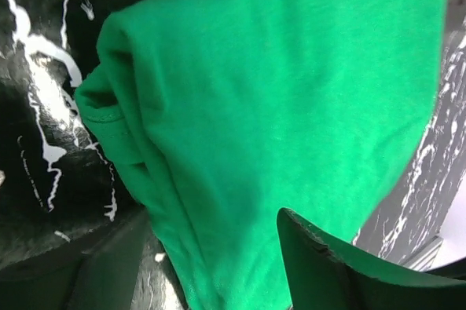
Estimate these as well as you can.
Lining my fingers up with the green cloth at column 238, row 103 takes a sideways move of 1.1 cm to the right.
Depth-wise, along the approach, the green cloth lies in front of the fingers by 2.2 cm.
